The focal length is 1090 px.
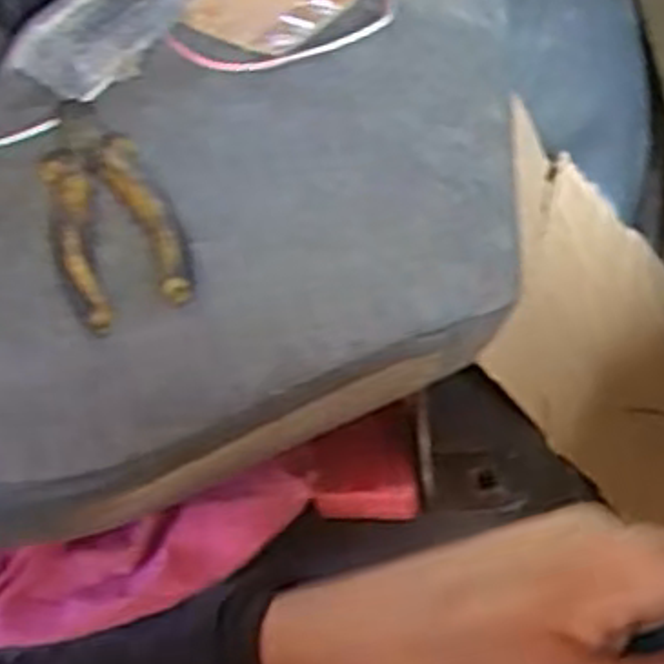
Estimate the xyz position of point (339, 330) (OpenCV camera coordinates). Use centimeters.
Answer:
(0.3, -0.1, 47.3)

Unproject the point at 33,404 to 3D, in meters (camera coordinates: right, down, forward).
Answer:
(-0.124, 0.030, 0.452)

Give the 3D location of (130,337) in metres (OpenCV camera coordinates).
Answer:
(-0.086, 0.002, 0.466)

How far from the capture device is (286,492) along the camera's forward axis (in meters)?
0.562

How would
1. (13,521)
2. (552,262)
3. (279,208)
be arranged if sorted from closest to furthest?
(13,521), (279,208), (552,262)

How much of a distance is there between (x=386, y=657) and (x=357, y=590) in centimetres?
2.8

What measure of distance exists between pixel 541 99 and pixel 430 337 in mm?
437

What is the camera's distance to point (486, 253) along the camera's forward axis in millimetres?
517

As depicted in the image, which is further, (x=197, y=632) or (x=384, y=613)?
(x=197, y=632)

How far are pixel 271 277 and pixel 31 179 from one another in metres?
0.143

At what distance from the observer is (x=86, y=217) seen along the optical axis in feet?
1.670

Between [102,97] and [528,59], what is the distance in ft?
1.427

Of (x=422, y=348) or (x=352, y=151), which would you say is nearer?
(x=422, y=348)

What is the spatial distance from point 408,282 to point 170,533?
0.174 m

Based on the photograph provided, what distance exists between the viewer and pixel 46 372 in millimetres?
460

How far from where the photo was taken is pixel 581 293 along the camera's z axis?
800 millimetres

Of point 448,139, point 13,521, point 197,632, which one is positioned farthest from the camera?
point 448,139

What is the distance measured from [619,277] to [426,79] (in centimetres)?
30.2

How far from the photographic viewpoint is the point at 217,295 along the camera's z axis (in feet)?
1.568

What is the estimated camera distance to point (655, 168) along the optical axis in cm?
89.1

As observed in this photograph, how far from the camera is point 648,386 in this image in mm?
833

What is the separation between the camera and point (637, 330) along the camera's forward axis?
2.753 ft

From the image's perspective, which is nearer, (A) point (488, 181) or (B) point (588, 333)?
(A) point (488, 181)
